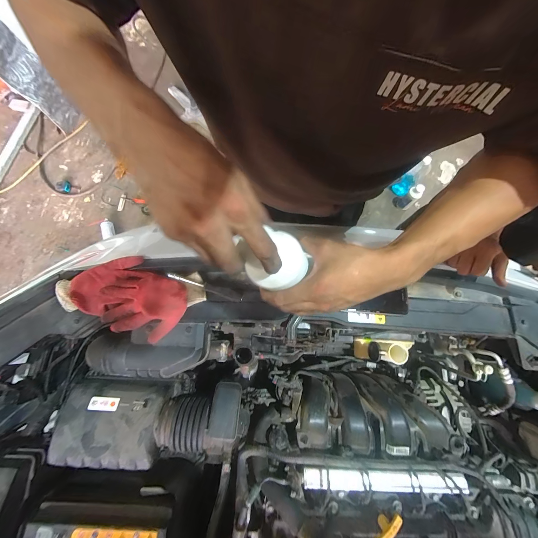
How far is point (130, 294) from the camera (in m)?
0.46
